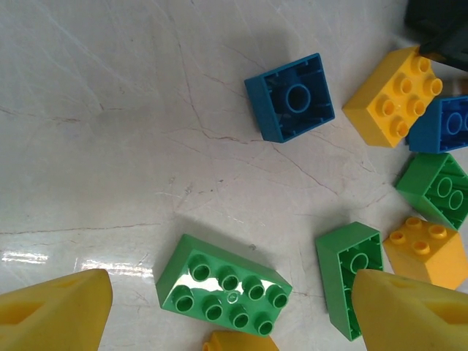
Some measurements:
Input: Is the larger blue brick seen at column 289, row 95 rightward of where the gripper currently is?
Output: yes
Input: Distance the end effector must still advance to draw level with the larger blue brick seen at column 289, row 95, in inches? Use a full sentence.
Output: The approach-axis offset between the TCP and the larger blue brick seen at column 289, row 95 is 2.9 in.
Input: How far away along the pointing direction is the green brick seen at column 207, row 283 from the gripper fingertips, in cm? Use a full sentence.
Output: Moving straight along its axis, the tool tip reaches the level of the green brick seen at column 207, row 283 after 3.1 cm.
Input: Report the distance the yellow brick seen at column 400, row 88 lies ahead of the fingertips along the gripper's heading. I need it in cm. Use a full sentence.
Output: The axial distance from the jaws to the yellow brick seen at column 400, row 88 is 8.7 cm.
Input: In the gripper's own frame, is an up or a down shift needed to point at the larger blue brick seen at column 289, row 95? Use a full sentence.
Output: In the end effector's frame, the vertical direction toward the larger blue brick seen at column 289, row 95 is up.
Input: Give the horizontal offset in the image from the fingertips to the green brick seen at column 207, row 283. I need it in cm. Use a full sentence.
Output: Seen from the wrist camera, the green brick seen at column 207, row 283 is offset from the fingertips by 1.1 cm left.
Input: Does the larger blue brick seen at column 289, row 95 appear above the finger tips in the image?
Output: Yes.
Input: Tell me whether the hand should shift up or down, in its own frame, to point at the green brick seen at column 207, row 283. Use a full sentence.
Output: For pointing at the green brick seen at column 207, row 283, the required vertical shift in gripper coordinates is down.
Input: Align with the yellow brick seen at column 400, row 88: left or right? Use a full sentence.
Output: The yellow brick seen at column 400, row 88 lies to the gripper's right.
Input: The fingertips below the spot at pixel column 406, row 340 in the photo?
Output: No.
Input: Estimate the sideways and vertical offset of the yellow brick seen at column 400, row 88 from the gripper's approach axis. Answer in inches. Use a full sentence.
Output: The alignment correction needed for the yellow brick seen at column 400, row 88 in the end effector's frame is 3.5 in right and 1.9 in up.
